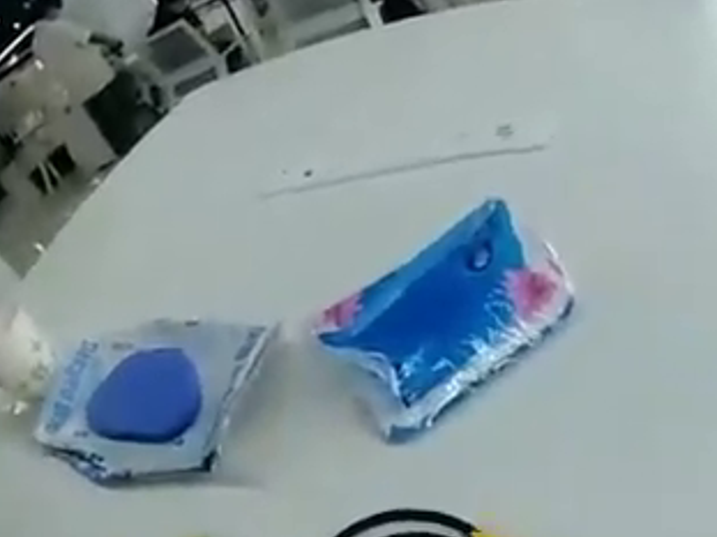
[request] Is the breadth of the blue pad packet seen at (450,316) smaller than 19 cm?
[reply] yep
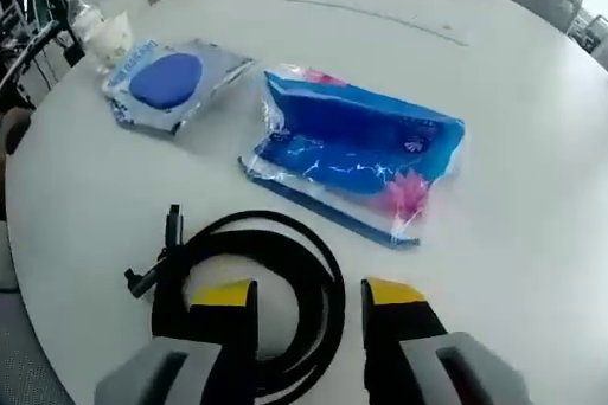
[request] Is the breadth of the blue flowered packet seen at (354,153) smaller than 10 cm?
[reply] yep
